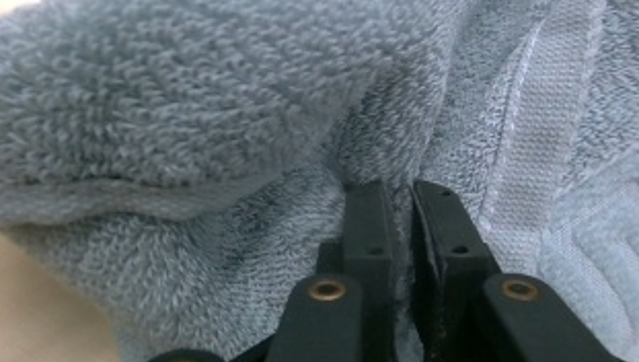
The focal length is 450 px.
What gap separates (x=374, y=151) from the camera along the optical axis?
4.28 inches

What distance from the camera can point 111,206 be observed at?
0.293 ft

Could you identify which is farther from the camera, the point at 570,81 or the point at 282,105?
the point at 570,81

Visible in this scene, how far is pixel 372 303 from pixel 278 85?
0.142 feet

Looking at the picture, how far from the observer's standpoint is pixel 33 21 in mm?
80

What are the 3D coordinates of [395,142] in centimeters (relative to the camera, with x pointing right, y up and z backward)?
(1.8, 0.9, -10.7)

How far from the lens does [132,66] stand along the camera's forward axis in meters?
0.080

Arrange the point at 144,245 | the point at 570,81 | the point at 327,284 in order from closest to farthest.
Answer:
the point at 327,284, the point at 144,245, the point at 570,81

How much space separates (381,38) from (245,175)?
39mm

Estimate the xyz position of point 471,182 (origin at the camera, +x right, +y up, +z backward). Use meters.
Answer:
(0.043, 0.000, -0.122)

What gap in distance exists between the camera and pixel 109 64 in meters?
0.079

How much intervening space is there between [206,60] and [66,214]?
0.039m

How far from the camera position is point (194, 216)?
0.098 m

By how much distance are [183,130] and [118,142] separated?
1.2 centimetres

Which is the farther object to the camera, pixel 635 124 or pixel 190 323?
pixel 635 124

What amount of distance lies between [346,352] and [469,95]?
101mm

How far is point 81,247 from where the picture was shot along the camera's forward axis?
0.300 ft

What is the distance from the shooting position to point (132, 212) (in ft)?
0.303

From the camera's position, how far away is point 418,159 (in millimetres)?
114

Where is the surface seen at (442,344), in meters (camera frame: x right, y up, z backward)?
(0.022, -0.029, -0.078)

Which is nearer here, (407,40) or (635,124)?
(407,40)

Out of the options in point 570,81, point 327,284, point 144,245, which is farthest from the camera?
point 570,81

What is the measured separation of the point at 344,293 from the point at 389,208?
0.115 feet
